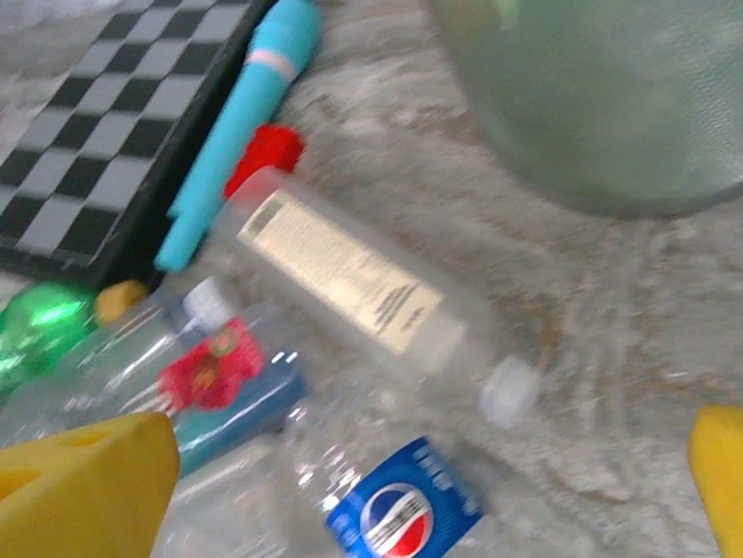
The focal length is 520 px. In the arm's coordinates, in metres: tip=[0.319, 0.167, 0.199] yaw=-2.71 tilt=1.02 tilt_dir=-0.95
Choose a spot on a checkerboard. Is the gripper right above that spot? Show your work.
Checkerboard: pixel (120, 144)
Spot straight below the gripper: (547, 505)
Error right in the picture ≈ -0.276 m
Error up in the picture ≈ 0.246 m
Picture right, in the arm's axes = (cos(yaw), sin(yaw)) = (cos(-2.71), sin(-2.71)) = (-0.908, -0.418)
Picture up, in the arm's axes = (-sin(yaw), cos(yaw)) = (0.418, -0.908)
Move = error right × picture right + error up × picture up = -0.276 × (-0.908, -0.418) + 0.246 × (0.418, -0.908) = (0.353, -0.108) m
Target = tip + move = (0.319, 0.167) + (0.353, -0.108) = (0.672, 0.059) m
Length of the move = √(0.353² + (-0.108)²) = 0.369 m
Lined up (within 0.02 m)? 0.369 ≥ 0.02, so no
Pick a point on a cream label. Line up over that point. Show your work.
Cream label: pixel (354, 278)
Spot straight below the gripper: (547, 505)
Error right in the picture ≈ -0.074 m
Error up in the picture ≈ 0.099 m
Picture right, in the arm's axes = (cos(yaw), sin(yaw)) = (cos(-2.71), sin(-2.71)) = (-0.908, -0.418)
Picture up, in the arm's axes = (-sin(yaw), cos(yaw)) = (0.418, -0.908)
Move = error right × picture right + error up × picture up = -0.074 × (-0.908, -0.418) + 0.099 × (0.418, -0.908) = (0.109, -0.059) m
Target = tip + move = (0.319, 0.167) + (0.109, -0.059) = (0.428, 0.108) m
Length of the move = √(0.109² + (-0.059)²) = 0.124 m
Lined up before moving (within 0.02 m)? 0.124 ≥ 0.02, so no
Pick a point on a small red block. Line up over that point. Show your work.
Small red block: pixel (271, 151)
Spot straight below the gripper: (547, 505)
Error right in the picture ≈ -0.159 m
Error up in the picture ≈ 0.228 m
Picture right, in the arm's axes = (cos(yaw), sin(yaw)) = (cos(-2.71), sin(-2.71)) = (-0.908, -0.418)
Picture up, in the arm's axes = (-sin(yaw), cos(yaw)) = (0.418, -0.908)
Move = error right × picture right + error up × picture up = -0.159 × (-0.908, -0.418) + 0.228 × (0.418, -0.908) = (0.240, -0.141) m
Target = tip + move = (0.319, 0.167) + (0.240, -0.141) = (0.559, 0.026) m
Length of the move = √(0.240² + (-0.141)²) = 0.278 m
Lined up before moving (within 0.02 m)? 0.278 ≥ 0.02, so no
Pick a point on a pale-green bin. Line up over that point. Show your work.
Pale-green bin: pixel (640, 91)
Spot straight below the gripper: (547, 505)
Error right in the picture ≈ 0.066 m
Error up in the picture ≈ 0.128 m
Picture right, in the arm's axes = (cos(yaw), sin(yaw)) = (cos(-2.71), sin(-2.71)) = (-0.908, -0.418)
Picture up, in the arm's axes = (-sin(yaw), cos(yaw)) = (0.418, -0.908)
Move = error right × picture right + error up × picture up = 0.066 × (-0.908, -0.418) + 0.128 × (0.418, -0.908) = (-0.006, -0.144) m
Target = tip + move = (0.319, 0.167) + (-0.006, -0.144) = (0.313, 0.023) m
Length of the move = √((-0.006)² + (-0.144)²) = 0.144 m
Lined up before moving (within 0.02 m)? 0.144 ≥ 0.02, so no
